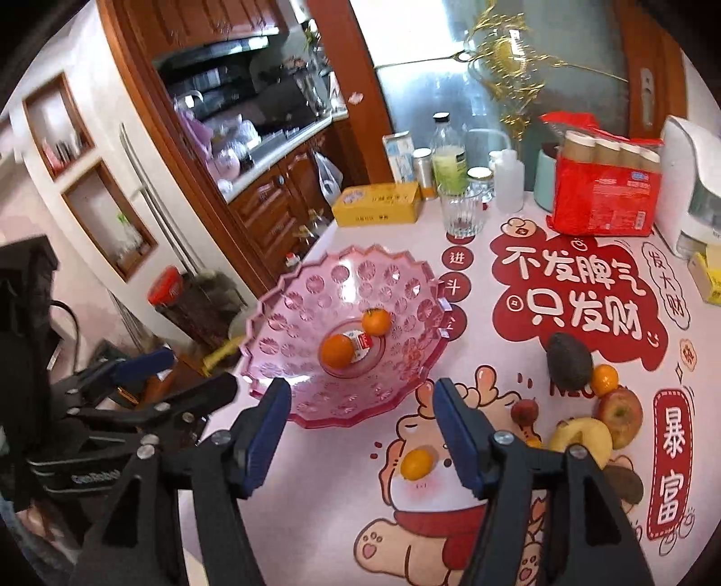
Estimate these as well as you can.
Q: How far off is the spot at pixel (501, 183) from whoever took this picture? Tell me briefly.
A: Looking through the camera, the spot at pixel (501, 183) is about 46.0 centimetres away.
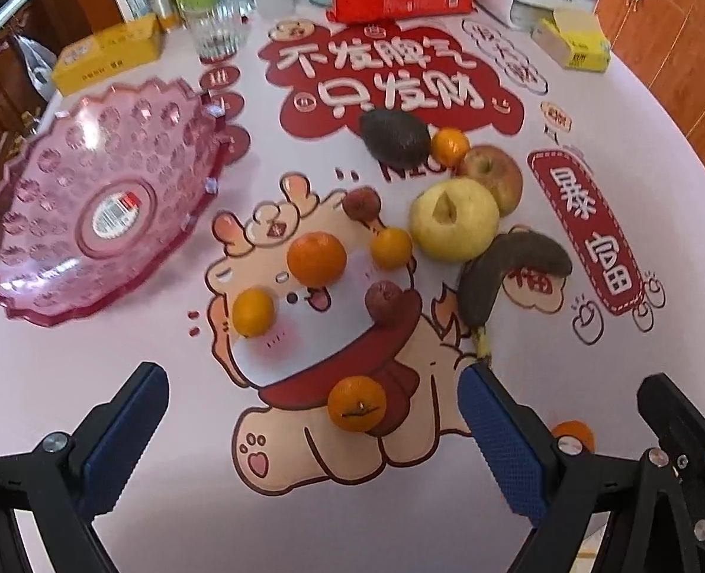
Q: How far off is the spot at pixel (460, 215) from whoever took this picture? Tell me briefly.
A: Looking through the camera, the spot at pixel (460, 215) is about 25.9 centimetres away.
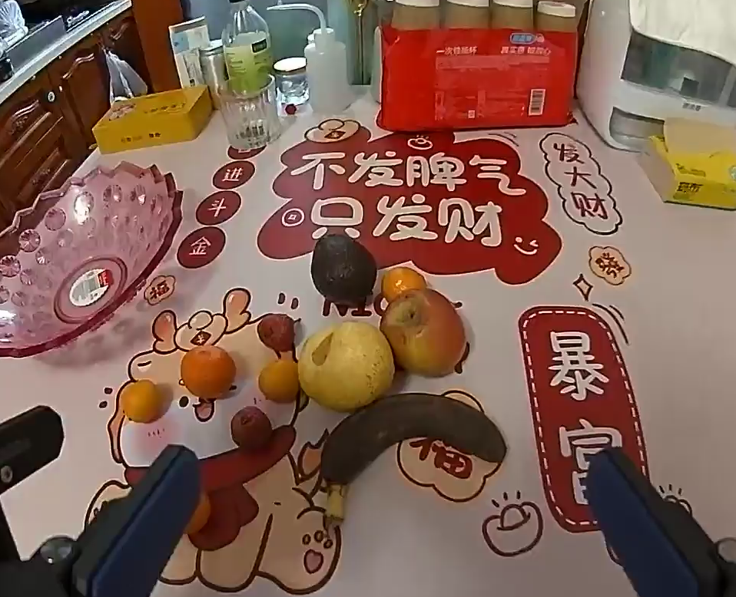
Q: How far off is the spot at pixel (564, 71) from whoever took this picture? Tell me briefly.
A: Looking through the camera, the spot at pixel (564, 71) is about 56.5 centimetres away.
